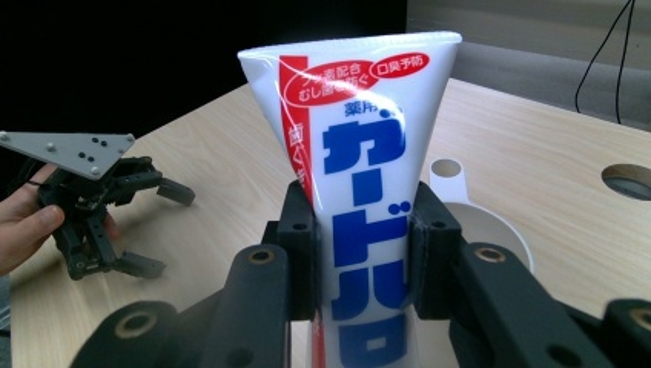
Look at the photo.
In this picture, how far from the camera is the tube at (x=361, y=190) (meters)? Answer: 0.081 meters
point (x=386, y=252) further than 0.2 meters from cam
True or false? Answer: false
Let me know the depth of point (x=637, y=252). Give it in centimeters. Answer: 26.1 centimeters
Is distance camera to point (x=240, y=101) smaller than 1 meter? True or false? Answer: true
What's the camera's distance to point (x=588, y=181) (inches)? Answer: 12.5 inches
